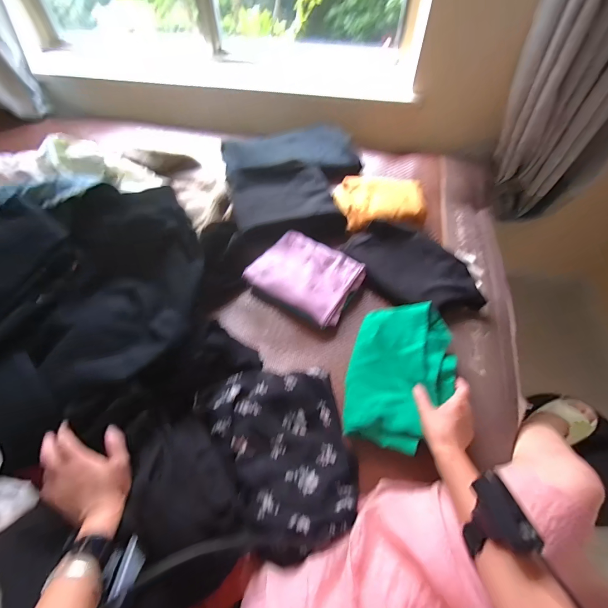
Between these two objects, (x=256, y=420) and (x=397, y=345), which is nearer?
(x=256, y=420)

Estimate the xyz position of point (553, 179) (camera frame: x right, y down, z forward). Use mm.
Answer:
(688, -343, 865)

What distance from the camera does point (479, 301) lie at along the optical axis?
0.643 metres

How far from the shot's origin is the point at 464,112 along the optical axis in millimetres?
884

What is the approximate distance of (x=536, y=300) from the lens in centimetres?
113.7

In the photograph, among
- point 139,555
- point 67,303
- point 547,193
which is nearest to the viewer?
point 139,555

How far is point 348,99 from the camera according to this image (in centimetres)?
104.3

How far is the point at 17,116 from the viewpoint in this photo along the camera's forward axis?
1.118 meters

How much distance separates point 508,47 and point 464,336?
0.715 meters

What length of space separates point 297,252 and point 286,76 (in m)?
0.797

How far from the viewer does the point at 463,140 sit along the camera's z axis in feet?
3.043

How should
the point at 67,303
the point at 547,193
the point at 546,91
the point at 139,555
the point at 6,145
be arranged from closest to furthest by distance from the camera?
the point at 139,555 → the point at 67,303 → the point at 546,91 → the point at 547,193 → the point at 6,145

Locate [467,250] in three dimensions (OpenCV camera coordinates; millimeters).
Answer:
(393, -129, 752)

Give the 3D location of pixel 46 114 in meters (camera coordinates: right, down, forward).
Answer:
(-0.968, -0.714, 1.178)

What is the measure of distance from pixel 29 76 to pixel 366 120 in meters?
1.168

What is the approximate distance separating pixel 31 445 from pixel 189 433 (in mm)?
217

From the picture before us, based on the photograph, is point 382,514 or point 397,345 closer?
point 382,514

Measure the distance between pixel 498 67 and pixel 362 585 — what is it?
1.092 meters

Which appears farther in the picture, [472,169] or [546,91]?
[472,169]

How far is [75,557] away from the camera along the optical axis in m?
0.333

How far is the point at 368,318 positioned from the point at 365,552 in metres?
0.380

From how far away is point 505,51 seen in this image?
0.760 metres

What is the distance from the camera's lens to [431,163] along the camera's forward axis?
3.032 feet
